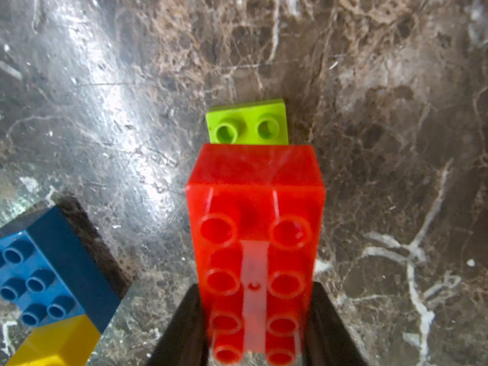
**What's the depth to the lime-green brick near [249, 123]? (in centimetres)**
10.7 centimetres.

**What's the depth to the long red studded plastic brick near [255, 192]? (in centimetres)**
6.2 centimetres.

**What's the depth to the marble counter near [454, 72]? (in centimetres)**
10.7 centimetres.

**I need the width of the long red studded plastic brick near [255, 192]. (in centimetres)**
3.2 centimetres.

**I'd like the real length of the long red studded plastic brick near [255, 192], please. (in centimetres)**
6.4 centimetres.

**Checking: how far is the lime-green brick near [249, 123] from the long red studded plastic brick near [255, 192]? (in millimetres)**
48 millimetres.

